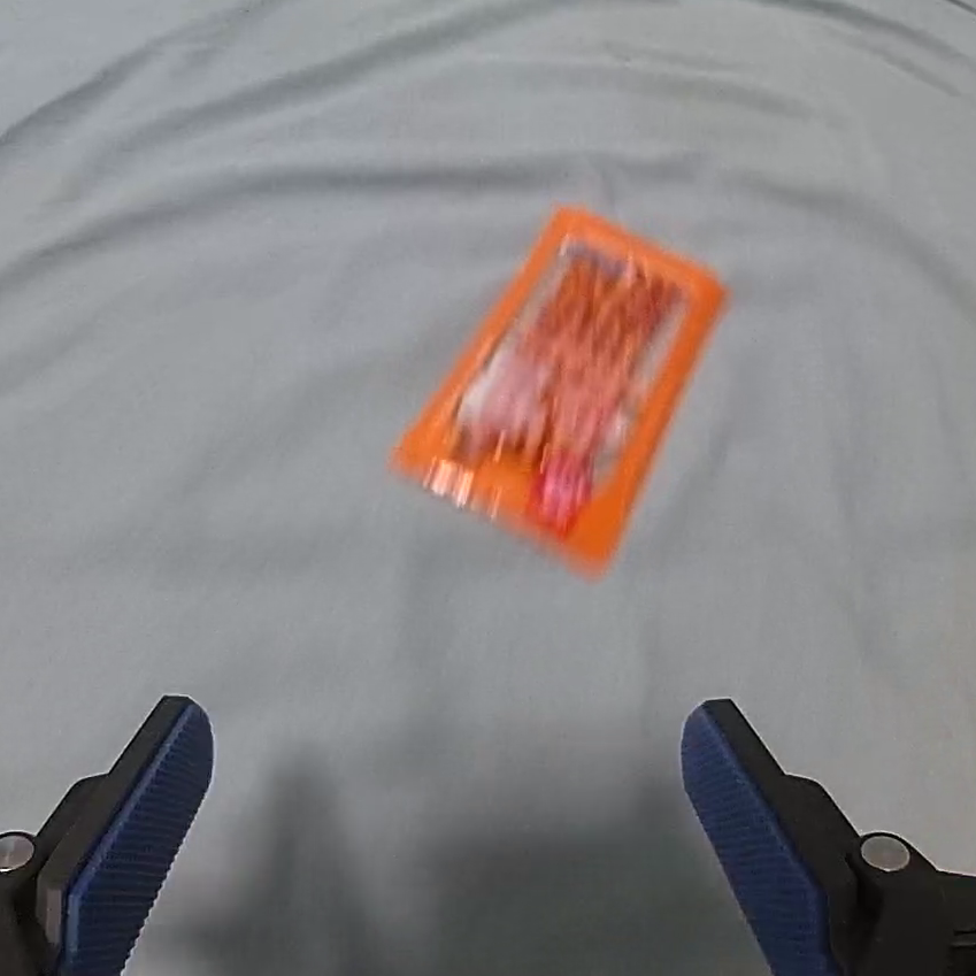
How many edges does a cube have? A cube has 12 edges.
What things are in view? An orange packet, a wrinkled grey cloth and two blue and black gripper fingers are in view.
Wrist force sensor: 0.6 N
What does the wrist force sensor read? The wrist force sensor reads 0.6 N.
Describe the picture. A blurry orange packet with a reddish-brown middle lies on a creased grey cloth, with two open gripper fingers at the bottom of the view.
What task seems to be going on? The open gripper seems to be about to pick up, or to have just put down, a packet on the cloth.
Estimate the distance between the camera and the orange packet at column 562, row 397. I'd estimate 203 millimeters.
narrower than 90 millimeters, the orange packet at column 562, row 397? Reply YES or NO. YES
